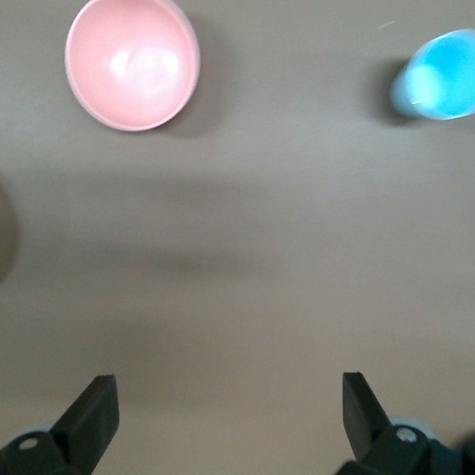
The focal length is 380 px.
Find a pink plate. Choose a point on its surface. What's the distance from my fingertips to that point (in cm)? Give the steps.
Where the fingertips would meet: at (231, 378), depth ≈ 16.4 cm
Pink plate: at (132, 49), depth ≈ 41.5 cm
Ahead = object depth − fingertip depth = 41.5 − 16.4 = 25.1 cm
Right of the fingertips ≈ -12.5 cm
Down from the fingertips ≈ -26.6 cm
Total distance = √(ahead² + right² + down²) = √(25.1² + (-12.5)² + (-26.6)²) = 38.6 cm
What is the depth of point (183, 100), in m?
0.40
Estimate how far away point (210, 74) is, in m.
0.44
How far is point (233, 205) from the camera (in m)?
0.47
